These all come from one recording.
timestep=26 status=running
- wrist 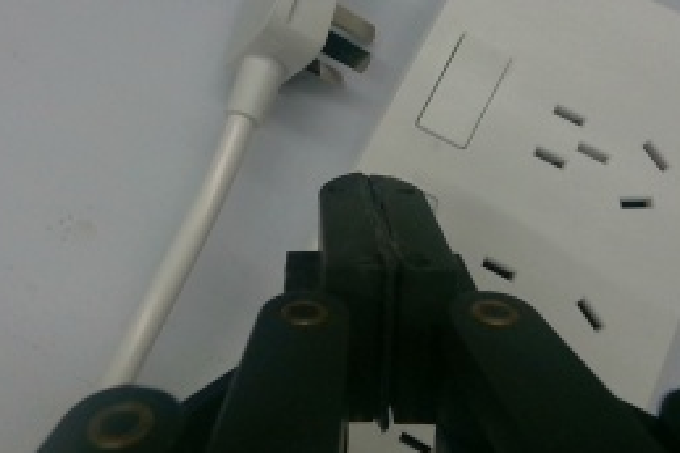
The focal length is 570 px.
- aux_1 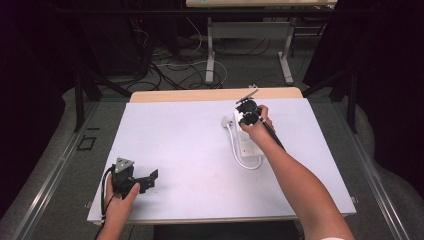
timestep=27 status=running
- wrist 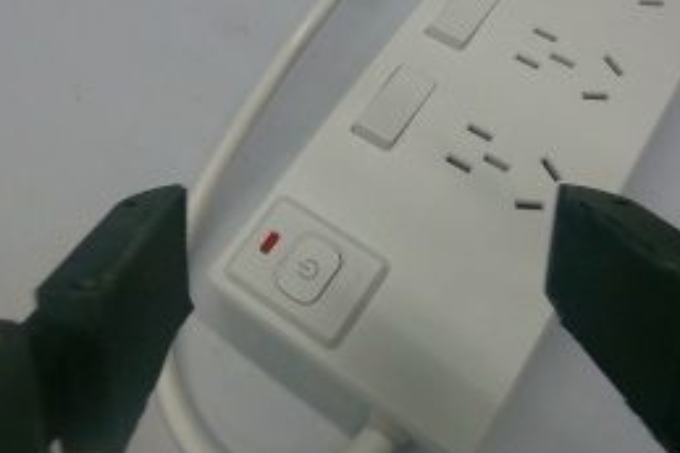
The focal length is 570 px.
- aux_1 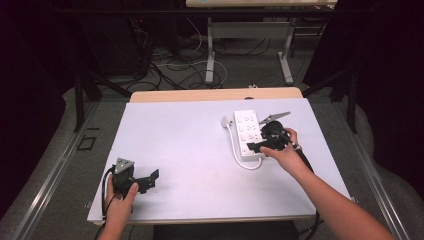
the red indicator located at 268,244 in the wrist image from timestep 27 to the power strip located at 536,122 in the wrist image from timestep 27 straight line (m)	0.089
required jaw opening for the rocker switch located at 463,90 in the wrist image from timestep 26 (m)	0.014
